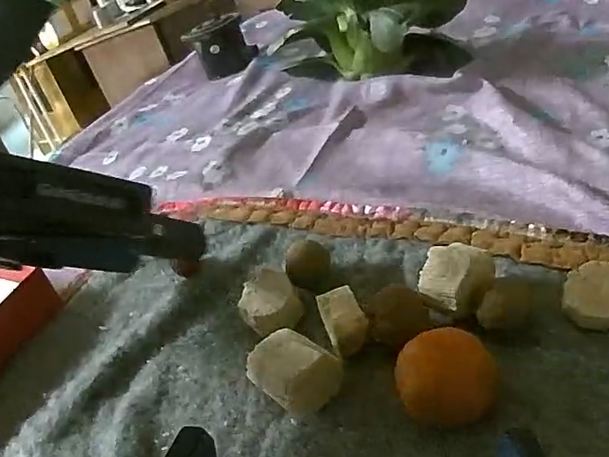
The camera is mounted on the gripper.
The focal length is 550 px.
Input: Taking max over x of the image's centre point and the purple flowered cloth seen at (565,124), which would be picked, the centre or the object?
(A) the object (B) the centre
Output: A
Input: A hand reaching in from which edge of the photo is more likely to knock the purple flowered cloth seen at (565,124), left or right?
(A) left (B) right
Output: B
